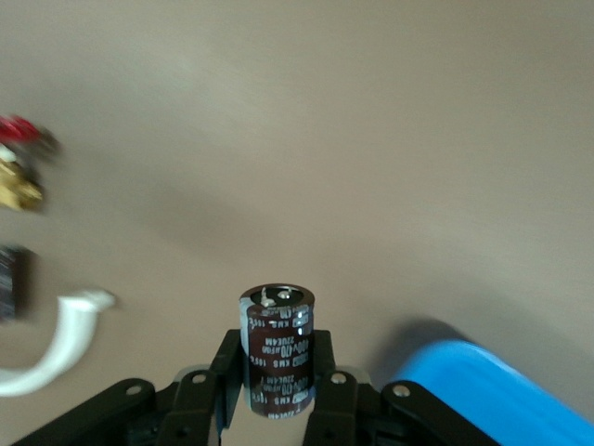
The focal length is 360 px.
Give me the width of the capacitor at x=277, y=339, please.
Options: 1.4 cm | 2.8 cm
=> 2.8 cm
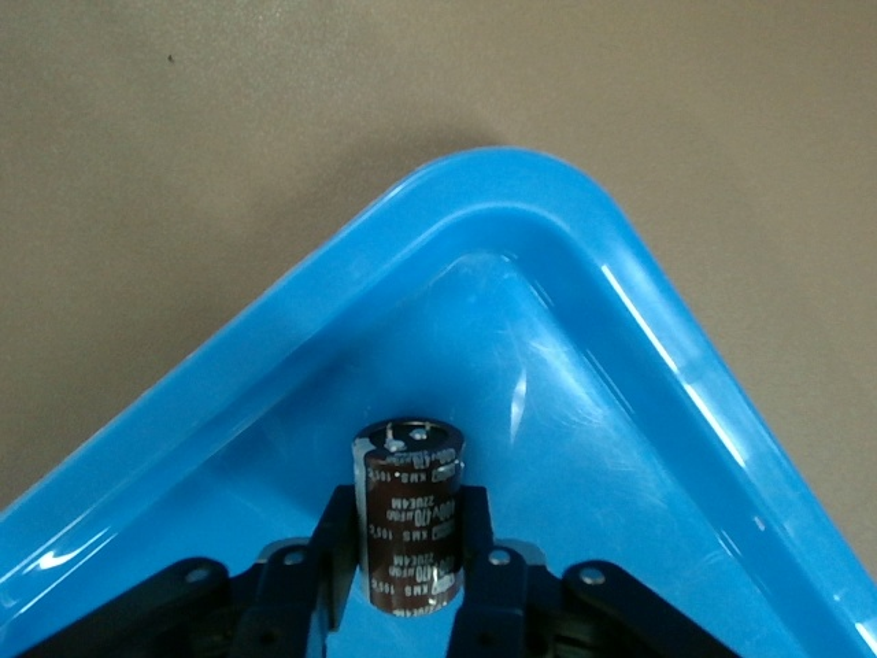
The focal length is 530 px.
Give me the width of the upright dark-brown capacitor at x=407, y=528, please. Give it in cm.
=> 2.7 cm
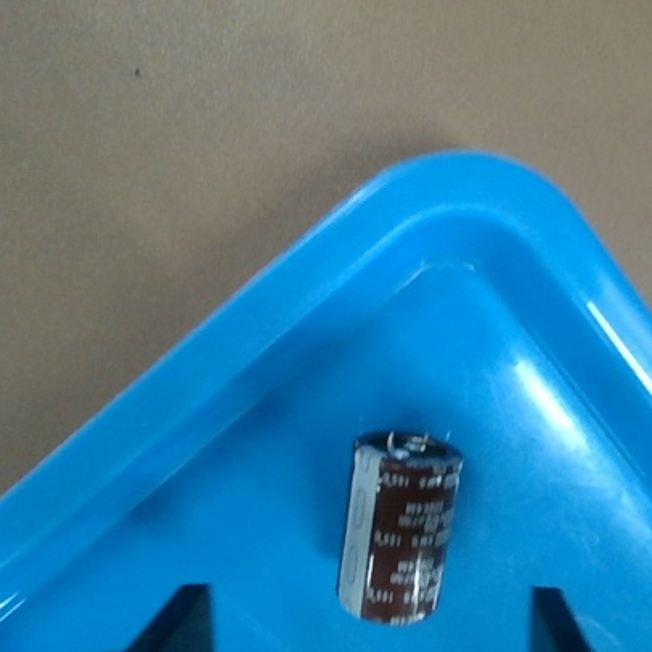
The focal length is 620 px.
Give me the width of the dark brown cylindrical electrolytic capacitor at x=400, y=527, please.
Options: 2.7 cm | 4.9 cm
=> 2.7 cm
